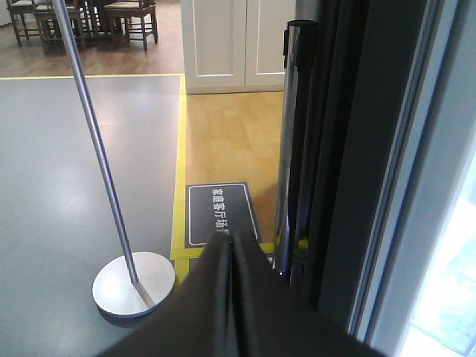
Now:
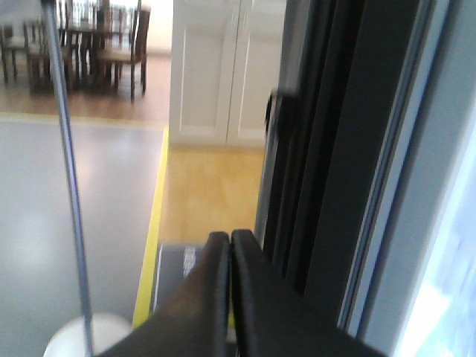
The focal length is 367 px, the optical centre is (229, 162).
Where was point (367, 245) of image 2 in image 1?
[400, 159]
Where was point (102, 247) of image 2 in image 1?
[133, 195]
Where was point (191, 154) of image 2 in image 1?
[210, 98]
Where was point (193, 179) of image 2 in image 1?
[214, 124]
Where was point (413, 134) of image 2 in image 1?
[452, 28]
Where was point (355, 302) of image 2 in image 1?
[388, 219]
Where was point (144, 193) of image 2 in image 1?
[168, 141]
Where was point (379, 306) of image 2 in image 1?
[414, 221]
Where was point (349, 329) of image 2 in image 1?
[383, 246]
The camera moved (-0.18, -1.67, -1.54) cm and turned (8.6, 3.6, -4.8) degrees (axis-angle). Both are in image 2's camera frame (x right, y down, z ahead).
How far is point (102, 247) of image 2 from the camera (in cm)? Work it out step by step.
In image 1: (133, 195)
Lens distortion: small
Corrected for the turn = (133, 195) rotated by (-8.6, -3.6, 4.8) degrees = (100, 243)
Disparity in y = 243 - 247 = -4 px, too small to triangulate
Estimated depth: about 174.0 cm
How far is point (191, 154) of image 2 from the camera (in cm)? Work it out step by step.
In image 1: (210, 98)
Lens distortion: small
Corrected for the turn = (210, 98) rotated by (-8.6, -3.6, 4.8) degrees = (190, 151)
Disparity in y = 151 - 154 = -3 px, too small to triangulate
Estimated depth: about 297.0 cm
